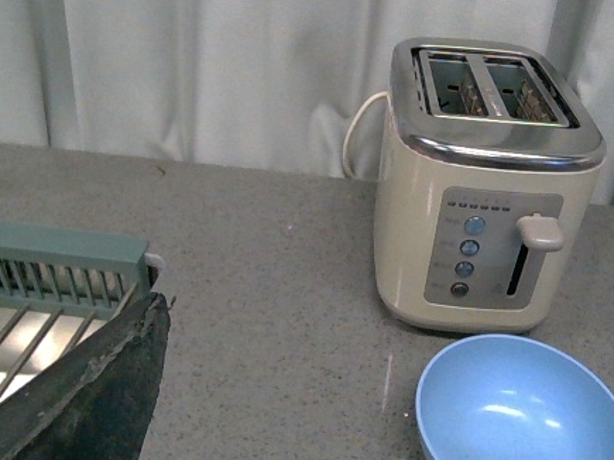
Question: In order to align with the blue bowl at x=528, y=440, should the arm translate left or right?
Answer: Right!

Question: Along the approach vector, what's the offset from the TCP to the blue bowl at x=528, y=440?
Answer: Approximately 181 millimeters.

